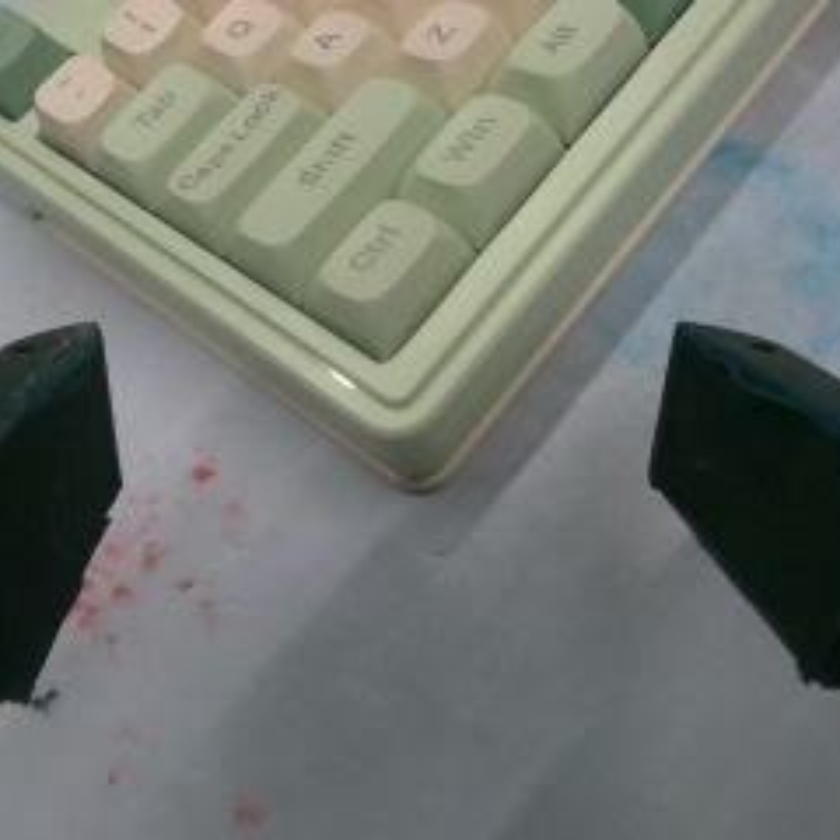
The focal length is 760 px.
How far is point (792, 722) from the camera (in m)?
0.098
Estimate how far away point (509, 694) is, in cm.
11.0
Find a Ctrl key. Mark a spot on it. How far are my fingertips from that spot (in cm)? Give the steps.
Where the fingertips would meet: at (380, 388), depth ≈ 10.8 cm
Ctrl key: at (400, 260), depth ≈ 11.2 cm
Ahead = object depth - fingertip depth = 11.2 - 10.8 = 0.4 cm
Right of the fingertips ≈ 0.3 cm
Down from the fingertips ≈ -1.9 cm
Distance = √(ahead² + right² + down²) = √(0.4² + 0.3² + (-1.9)²) = 2.0 cm
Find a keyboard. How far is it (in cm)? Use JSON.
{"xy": [369, 180], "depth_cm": 12.2}
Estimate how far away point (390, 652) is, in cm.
11.8
